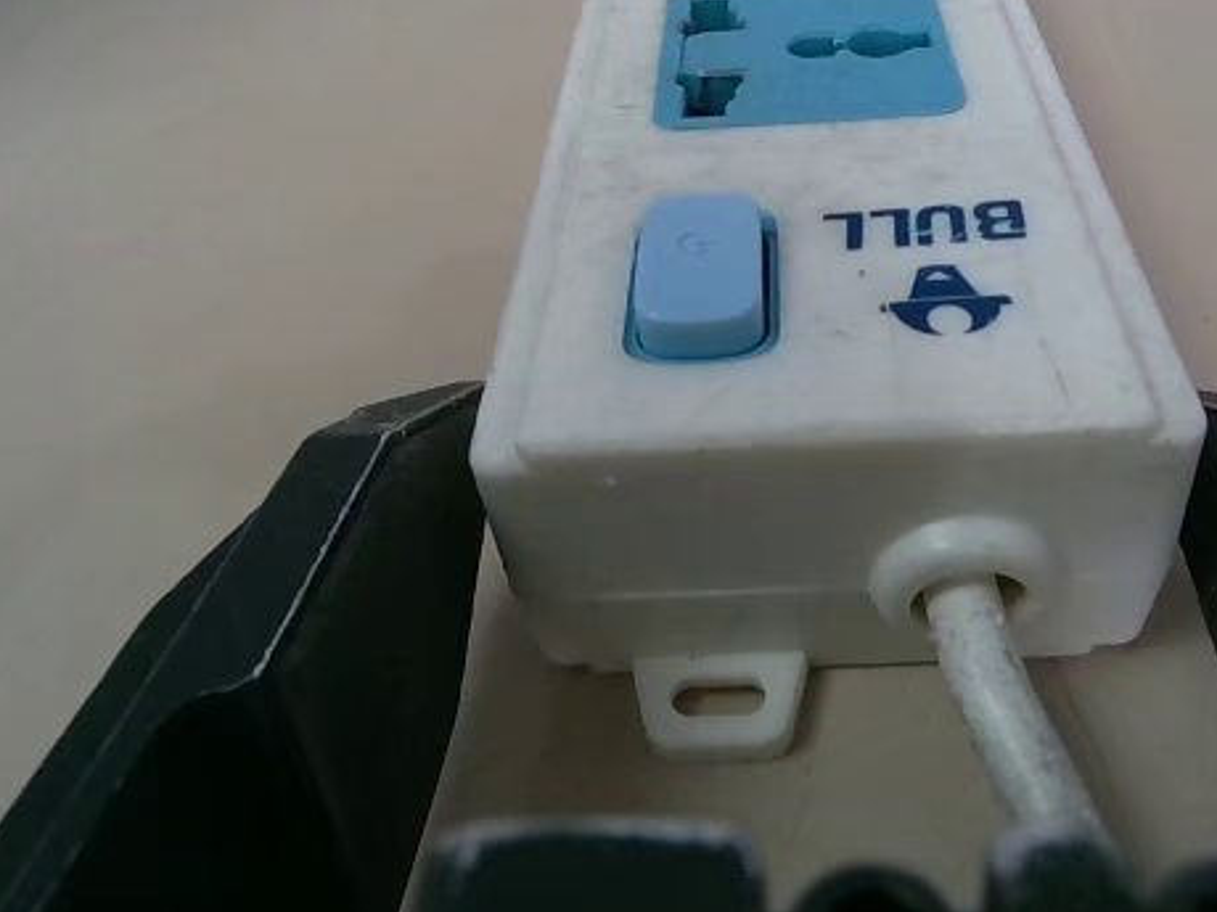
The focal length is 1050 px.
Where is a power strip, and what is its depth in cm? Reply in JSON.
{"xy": [837, 358], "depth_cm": 7.9}
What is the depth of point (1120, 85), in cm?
16.2
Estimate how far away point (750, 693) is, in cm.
9.4
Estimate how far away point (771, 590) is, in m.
0.085
